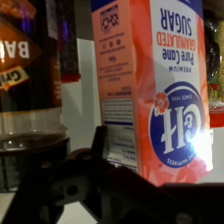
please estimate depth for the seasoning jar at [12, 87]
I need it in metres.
I'd say 0.121 m.
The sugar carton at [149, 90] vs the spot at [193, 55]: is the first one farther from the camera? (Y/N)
N
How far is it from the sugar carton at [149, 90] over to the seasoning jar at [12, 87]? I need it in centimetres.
That's roughly 7.7 cm.
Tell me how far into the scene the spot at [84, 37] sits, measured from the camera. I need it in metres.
0.442 m or so.
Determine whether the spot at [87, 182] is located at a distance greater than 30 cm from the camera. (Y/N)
N
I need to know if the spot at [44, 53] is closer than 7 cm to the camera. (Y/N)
N
